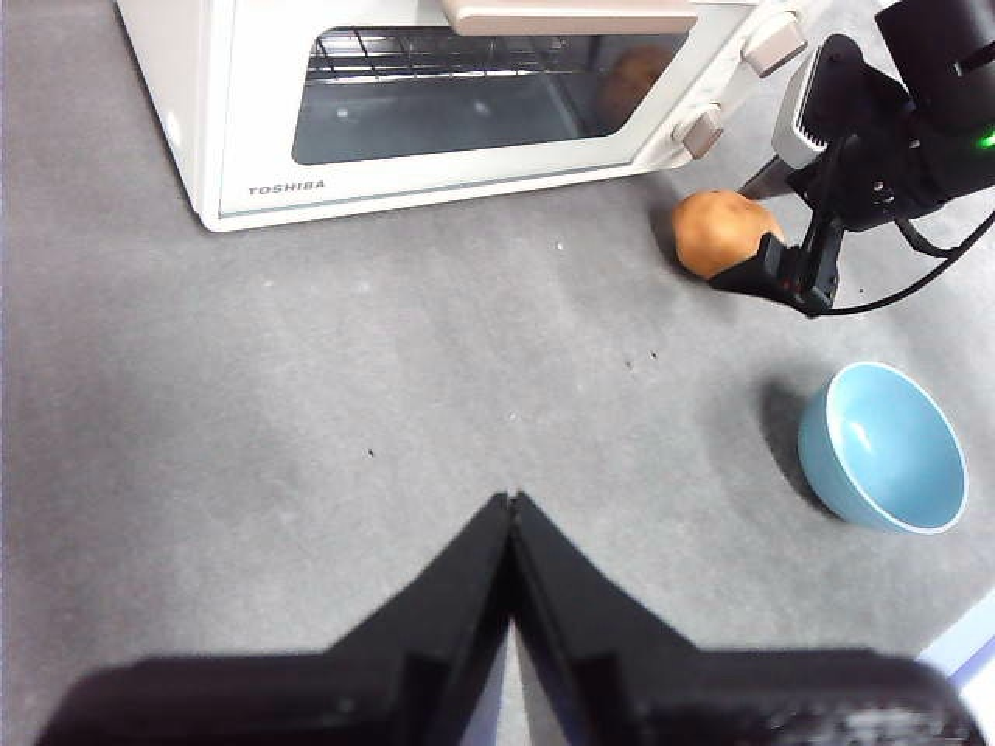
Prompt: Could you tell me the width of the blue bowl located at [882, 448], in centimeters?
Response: 11.6 cm

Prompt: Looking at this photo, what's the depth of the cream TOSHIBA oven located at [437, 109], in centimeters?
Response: 46.8 cm

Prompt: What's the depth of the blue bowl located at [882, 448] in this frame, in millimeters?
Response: 521 mm

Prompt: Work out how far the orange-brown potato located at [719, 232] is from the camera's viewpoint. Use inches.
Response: 19.7 in

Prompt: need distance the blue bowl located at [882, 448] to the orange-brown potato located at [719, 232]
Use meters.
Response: 0.200 m

